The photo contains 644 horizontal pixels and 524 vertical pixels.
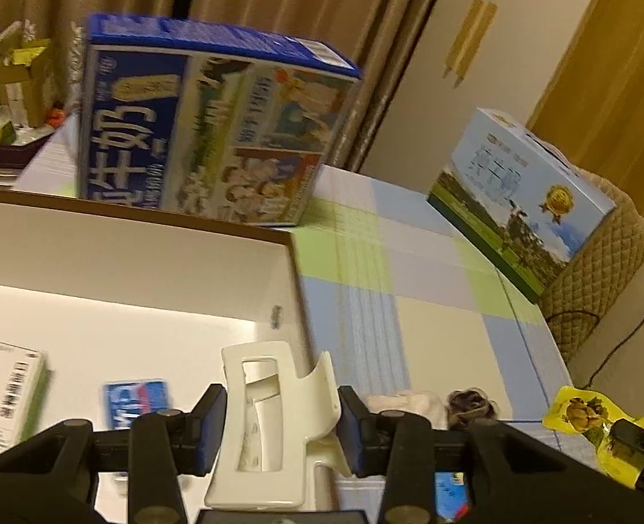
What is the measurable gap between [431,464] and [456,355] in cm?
45.6

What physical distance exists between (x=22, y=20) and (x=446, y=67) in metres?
1.497

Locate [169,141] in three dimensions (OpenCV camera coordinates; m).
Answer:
(-0.146, -0.119, 0.389)

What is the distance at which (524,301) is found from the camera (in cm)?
65.5

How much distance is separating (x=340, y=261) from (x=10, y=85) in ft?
3.012

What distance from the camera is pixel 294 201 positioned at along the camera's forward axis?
53.0 centimetres

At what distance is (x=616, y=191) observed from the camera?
0.768 meters

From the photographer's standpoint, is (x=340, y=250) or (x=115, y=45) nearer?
(x=115, y=45)

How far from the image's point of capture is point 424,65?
1.248 metres

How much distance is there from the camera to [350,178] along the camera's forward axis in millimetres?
733

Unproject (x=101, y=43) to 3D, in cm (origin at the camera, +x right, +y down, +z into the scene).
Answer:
(-17.5, -18.4, 28.6)

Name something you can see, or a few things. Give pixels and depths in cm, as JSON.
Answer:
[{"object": "glossy cream plastic hair clip", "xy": [272, 426], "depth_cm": 12.7}, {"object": "checked tabletop", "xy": [437, 328], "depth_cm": 52.5}, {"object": "white-lined cardboard box", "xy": [93, 259], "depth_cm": 33.2}]

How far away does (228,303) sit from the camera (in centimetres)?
39.9

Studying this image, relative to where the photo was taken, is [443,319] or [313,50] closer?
[313,50]

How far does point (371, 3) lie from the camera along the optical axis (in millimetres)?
1236

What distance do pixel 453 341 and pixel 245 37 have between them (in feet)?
1.397

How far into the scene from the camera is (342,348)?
445 mm

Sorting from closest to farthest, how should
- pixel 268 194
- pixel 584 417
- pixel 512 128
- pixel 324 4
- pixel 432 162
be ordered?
pixel 584 417
pixel 268 194
pixel 512 128
pixel 432 162
pixel 324 4
